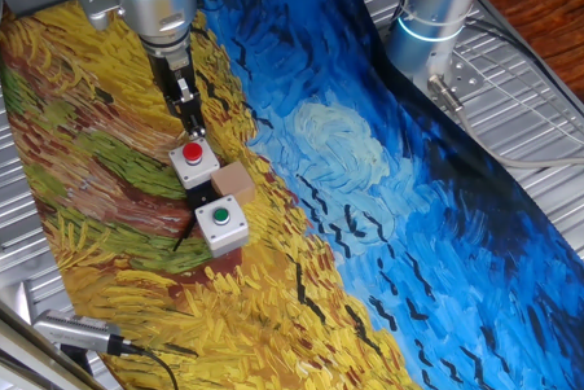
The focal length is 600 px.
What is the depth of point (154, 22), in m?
0.718
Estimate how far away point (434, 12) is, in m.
1.019
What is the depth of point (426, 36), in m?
1.072
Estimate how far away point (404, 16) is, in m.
1.072
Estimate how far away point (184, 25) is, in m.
0.744
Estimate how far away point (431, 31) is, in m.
1.058
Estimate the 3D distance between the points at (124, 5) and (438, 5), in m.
0.548
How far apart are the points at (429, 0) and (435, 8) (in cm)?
1.8
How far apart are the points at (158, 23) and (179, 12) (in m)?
0.029
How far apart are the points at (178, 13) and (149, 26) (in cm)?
3.8
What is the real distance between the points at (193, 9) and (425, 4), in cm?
45.3
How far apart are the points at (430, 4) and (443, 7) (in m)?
0.022
